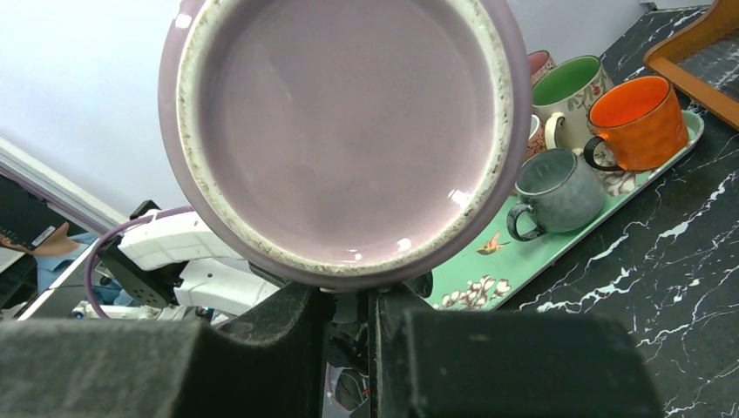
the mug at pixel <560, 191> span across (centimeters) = 10
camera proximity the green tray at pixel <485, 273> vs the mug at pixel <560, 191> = mug
